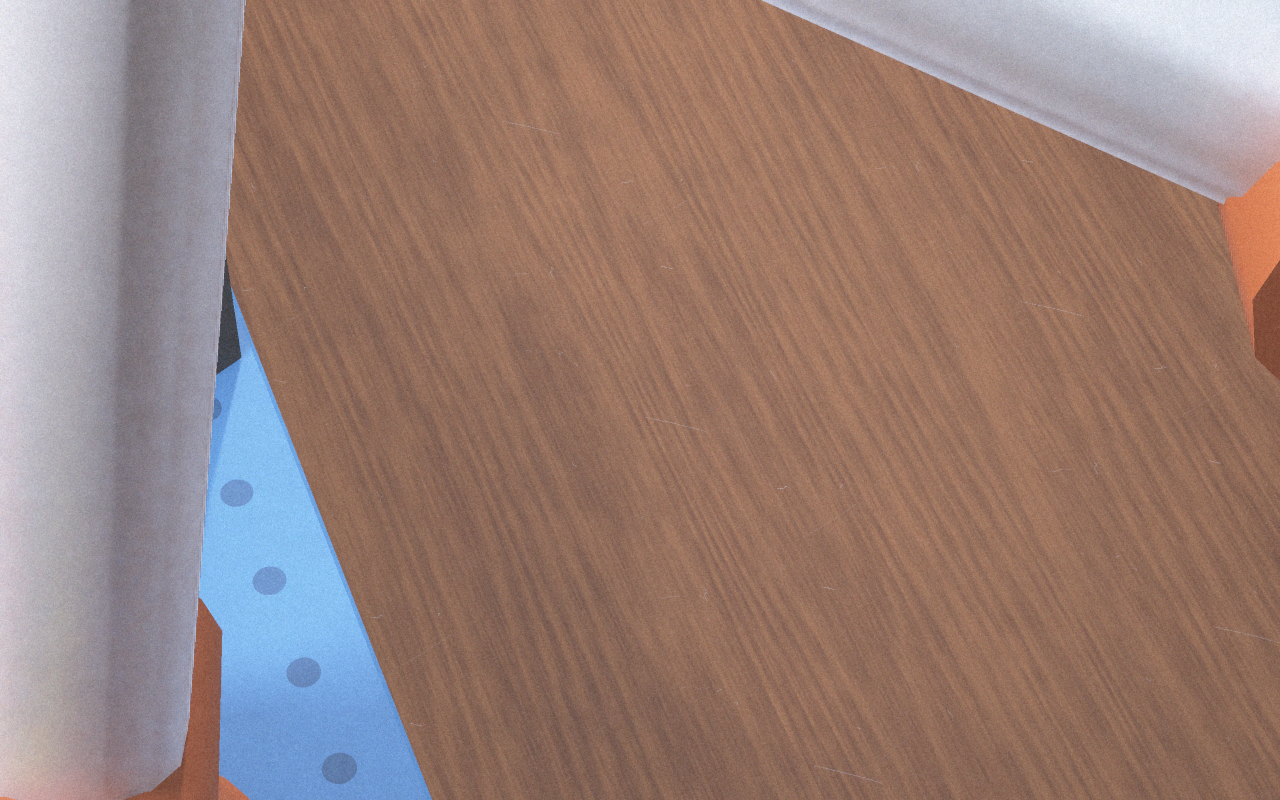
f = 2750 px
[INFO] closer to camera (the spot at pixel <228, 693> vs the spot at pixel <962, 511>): the spot at pixel <228, 693>
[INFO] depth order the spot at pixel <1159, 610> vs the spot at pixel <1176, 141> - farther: the spot at pixel <1159, 610>
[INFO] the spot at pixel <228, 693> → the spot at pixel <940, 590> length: 83 cm
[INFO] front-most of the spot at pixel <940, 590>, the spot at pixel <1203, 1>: the spot at pixel <1203, 1>
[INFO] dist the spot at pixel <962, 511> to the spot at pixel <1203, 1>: 132 cm
